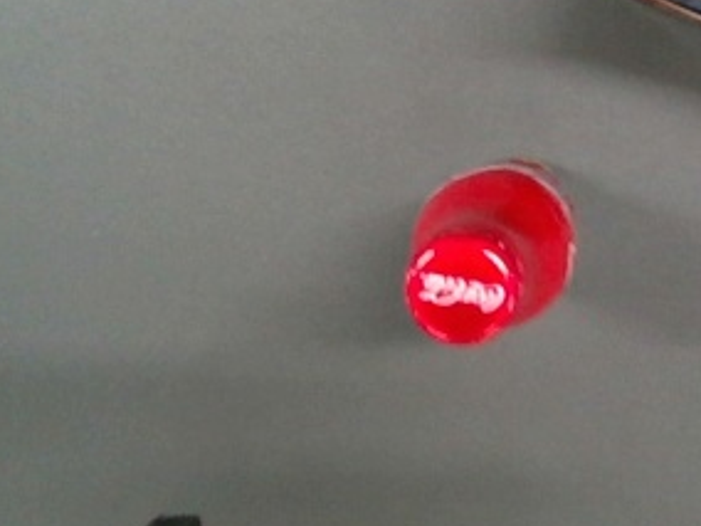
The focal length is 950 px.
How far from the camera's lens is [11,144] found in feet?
1.477

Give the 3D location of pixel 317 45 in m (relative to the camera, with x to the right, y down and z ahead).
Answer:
(-0.013, -0.094, 0.415)

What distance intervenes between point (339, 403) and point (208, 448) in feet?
0.207

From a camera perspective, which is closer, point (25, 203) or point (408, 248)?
point (408, 248)

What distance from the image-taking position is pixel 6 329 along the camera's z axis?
1.520ft

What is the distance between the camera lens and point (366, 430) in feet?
1.425

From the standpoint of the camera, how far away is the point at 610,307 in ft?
1.322

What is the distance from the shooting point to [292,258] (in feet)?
1.412

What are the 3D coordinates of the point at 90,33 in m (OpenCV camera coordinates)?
(-0.111, -0.100, 0.435)

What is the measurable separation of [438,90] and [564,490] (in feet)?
0.606

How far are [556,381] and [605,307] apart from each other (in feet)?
0.129

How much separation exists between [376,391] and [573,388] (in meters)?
0.087

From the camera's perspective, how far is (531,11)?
0.393 metres

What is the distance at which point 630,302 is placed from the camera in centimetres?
40.1

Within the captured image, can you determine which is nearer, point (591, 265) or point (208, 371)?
point (591, 265)

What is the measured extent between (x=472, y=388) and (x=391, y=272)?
0.205 ft

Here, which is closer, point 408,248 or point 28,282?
point 408,248

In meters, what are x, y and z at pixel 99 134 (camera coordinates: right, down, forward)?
(-0.107, -0.057, 0.441)

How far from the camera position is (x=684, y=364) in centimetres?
39.9

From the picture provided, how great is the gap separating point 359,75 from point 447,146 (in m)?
0.049

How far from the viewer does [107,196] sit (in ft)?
1.457
